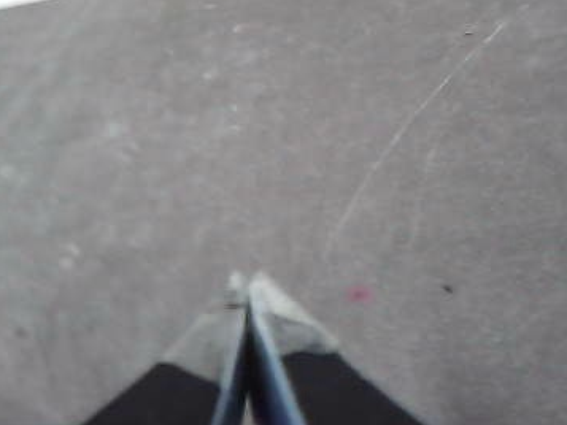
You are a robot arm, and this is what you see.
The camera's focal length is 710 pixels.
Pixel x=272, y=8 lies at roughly 60.5 cm from the camera.
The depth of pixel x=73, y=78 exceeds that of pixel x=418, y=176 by 19.5 cm.
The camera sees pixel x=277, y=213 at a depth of 36.9 cm.
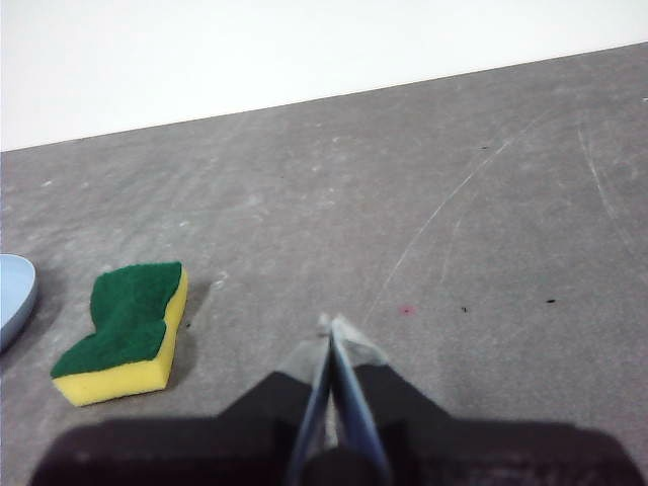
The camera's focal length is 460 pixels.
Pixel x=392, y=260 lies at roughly 35.2 cm from the camera.
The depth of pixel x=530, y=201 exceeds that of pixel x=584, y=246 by 6.0 cm.
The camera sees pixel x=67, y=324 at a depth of 36.6 cm.
